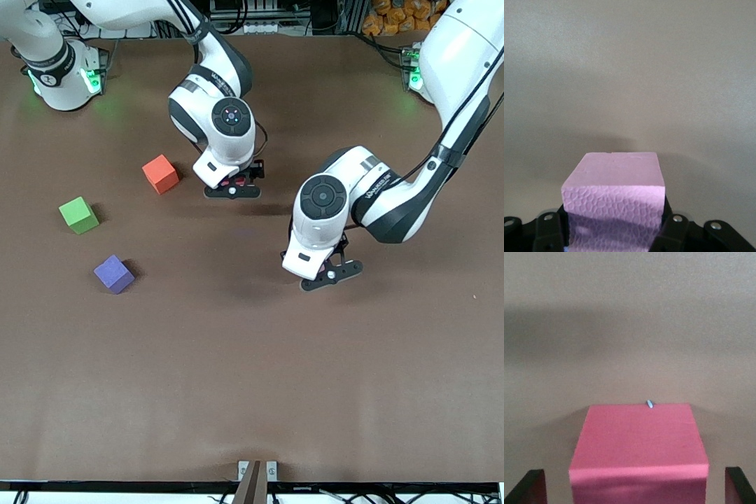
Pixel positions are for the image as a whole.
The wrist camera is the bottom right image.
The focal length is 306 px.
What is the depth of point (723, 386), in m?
0.180
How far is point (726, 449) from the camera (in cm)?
19.4
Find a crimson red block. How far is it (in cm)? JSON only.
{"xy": [638, 467], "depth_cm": 12.2}
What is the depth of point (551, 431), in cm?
18.2
